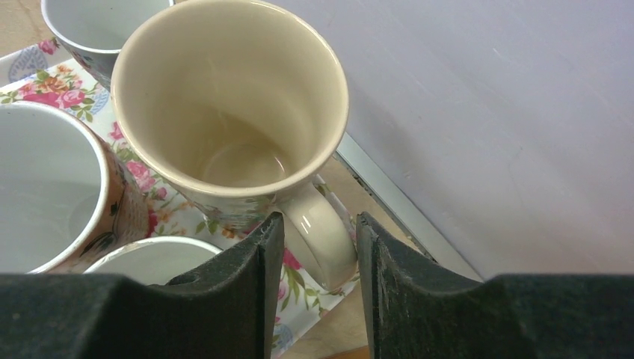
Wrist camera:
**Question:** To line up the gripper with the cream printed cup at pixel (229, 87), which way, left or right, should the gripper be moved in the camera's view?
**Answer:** left

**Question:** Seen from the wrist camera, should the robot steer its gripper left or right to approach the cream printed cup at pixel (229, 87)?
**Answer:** left

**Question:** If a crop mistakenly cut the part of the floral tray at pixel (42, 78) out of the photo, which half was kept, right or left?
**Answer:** right

